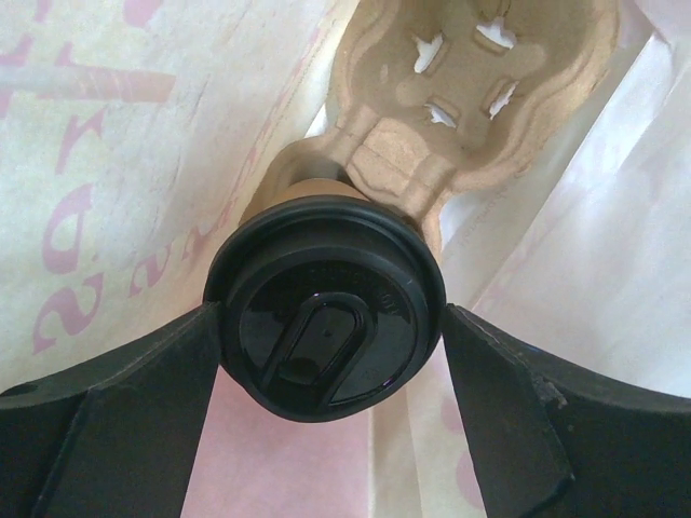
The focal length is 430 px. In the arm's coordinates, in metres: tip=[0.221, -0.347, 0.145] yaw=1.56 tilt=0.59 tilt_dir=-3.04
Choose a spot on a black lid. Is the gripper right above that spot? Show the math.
Black lid: pixel (329, 286)
Going straight down, the gripper lands at: (333, 314)
Gap right in the image ≈ 0.000 m
Gap up in the image ≈ 0.014 m
Image right, in the arm's axes = (cos(yaw), sin(yaw)) = (cos(1.56), sin(1.56)) = (0.011, 1.000)
Image up, in the arm's axes = (-sin(yaw), cos(yaw)) = (-1.000, 0.011)
Move = gap right · image right + gap up · image up = 0.000 · (0.011, 1.000) + 0.014 · (-1.000, 0.011) = (-0.014, 0.000) m
Target = tip + move = (0.221, -0.347) + (-0.014, 0.000) = (0.207, -0.347) m
Length of the move = √((-0.014)² + 0.000²) = 0.014 m
Lined up (within 0.02 m)? 0.014 < 0.02, so yes
